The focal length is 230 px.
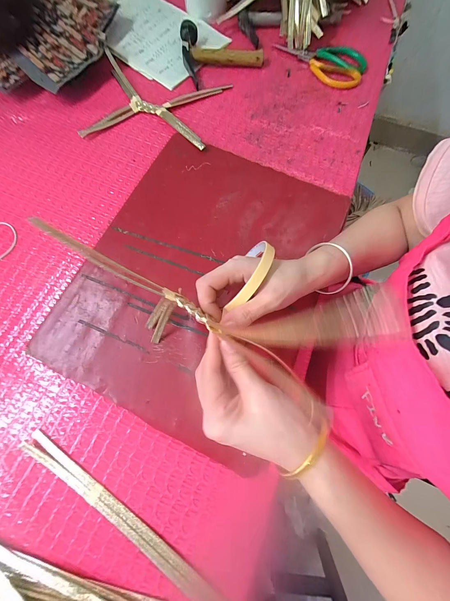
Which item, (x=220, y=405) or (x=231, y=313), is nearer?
(x=220, y=405)

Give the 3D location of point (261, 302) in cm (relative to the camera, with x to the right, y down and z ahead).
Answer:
(3.0, 0.2, 19.3)

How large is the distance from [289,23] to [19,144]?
1.754ft

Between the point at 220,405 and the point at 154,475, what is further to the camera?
the point at 154,475

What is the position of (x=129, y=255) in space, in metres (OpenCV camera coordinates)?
(-0.132, -0.062, 0.325)

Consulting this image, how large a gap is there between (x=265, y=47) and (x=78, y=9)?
36.7 centimetres

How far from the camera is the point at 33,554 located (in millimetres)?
243

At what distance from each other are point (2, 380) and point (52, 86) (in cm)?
48.4

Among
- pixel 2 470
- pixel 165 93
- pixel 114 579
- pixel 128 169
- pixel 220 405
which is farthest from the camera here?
pixel 165 93

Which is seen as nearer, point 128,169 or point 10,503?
point 10,503

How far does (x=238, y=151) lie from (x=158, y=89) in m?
0.22

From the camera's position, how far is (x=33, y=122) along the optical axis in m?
0.42

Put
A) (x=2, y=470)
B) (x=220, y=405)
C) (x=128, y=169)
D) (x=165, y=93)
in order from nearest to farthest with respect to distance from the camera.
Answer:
(x=220, y=405)
(x=2, y=470)
(x=128, y=169)
(x=165, y=93)

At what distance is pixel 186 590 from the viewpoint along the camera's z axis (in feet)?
0.79

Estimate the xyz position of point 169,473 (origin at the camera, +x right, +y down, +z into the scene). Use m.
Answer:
(-0.064, 0.199, 0.269)

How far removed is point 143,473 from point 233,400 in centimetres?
18.6

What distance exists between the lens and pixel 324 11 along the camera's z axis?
0.45 metres

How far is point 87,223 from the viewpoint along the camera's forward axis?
1.185ft

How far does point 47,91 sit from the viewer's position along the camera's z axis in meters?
0.42

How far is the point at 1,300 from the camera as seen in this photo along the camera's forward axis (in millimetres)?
323

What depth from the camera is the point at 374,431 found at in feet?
0.87

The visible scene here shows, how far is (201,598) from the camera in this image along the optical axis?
0.24 meters

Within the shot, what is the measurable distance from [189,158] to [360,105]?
13.57 inches
